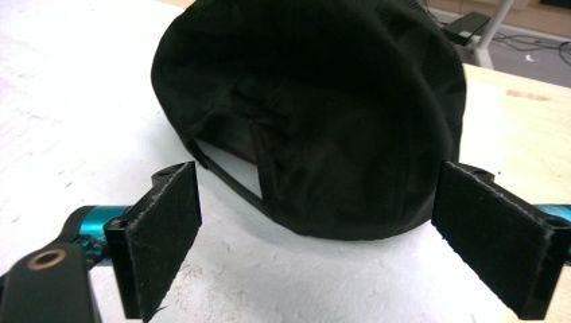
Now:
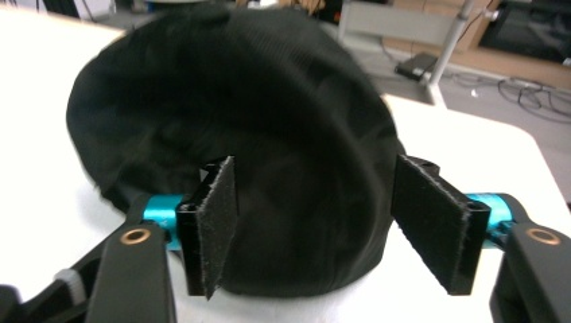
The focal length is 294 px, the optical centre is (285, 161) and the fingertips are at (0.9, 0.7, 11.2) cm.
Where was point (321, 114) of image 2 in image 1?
[399, 68]
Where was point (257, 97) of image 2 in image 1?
[335, 52]
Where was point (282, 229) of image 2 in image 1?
[352, 175]
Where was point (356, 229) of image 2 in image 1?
[425, 176]
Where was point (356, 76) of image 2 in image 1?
[433, 30]
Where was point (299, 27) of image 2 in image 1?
out of view
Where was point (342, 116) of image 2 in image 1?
[419, 70]
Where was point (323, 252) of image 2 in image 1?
[393, 197]
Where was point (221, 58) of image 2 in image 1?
[305, 14]
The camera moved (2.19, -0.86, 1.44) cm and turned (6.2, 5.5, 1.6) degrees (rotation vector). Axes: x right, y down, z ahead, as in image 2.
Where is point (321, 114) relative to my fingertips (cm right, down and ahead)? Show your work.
Match in image 1: (399, 68)
Lens distortion: small
Without the rotation = (399, 68) rotated by (-6.2, -5.5, -1.6) degrees = (363, 102)
Shift in x = 363 - 321 = 42 px
Pixels from centre = 363 - 285 = 78 px
Depth = (focal length × move right - pixels from centre × move ahead) / shift = (294 × 2.19 - 78 × 1.44) / 42 = (643.86 - 112.32) / 42 = 531.54 / 42 = 12.7 cm
Right of the camera = (x - centre x) × depth / focal length = (321 - 285) × 12.7 / 294 = 1.6 cm
Down from the camera = (y - centre y) × depth / focal length = (114 - 161) × 12.7 / 294 = -2.0 cm
From the fingertips = (right, down, depth) - fingertips = (1.6, -2.0, 12.7) - (0.9, 0.7, 11.2) = (0.7, -2.7, 1.5) cm
If I closed now, would that point be between the fingertips? no
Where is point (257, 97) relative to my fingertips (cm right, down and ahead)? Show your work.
Match in image 1: (335, 52)
Lens distortion: small
Without the rotation = (335, 52) rotated by (-6.2, -5.5, -1.6) degrees = (303, 87)
Shift in x = 303 - 257 = 46 px
Pixels from centre = 303 - 285 = 18 px
Depth = (focal length × move right - pixels from centre × move ahead) / shift = (294 × 2.19 - 18 × 1.44) / 46 = (643.86 - 25.92) / 46 = 617.94 / 46 = 13.4 cm
Right of the camera = (x - centre x) × depth / focal length = (257 - 285) × 13.4 / 294 = -1.3 cm
Down from the camera = (y - centre y) × depth / focal length = (97 - 161) × 13.4 / 294 = -2.9 cm
From the fingertips = (right, down, depth) - fingertips = (-1.3, -2.9, 13.4) - (0.9, 0.7, 11.2) = (-2.2, -3.6, 2.2) cm
If I closed now, would that point be between the fingertips? no
